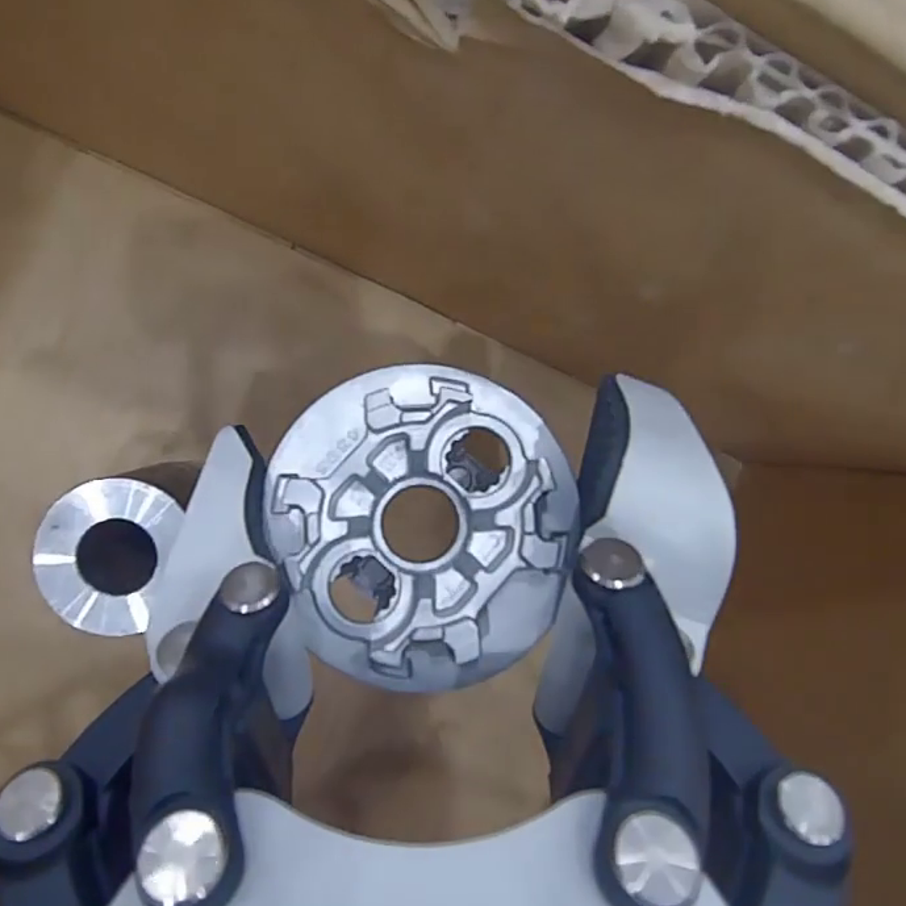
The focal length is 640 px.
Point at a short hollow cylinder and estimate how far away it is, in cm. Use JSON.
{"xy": [103, 556], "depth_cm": 15.0}
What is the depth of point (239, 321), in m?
0.203
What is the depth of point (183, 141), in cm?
15.1
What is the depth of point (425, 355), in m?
0.212
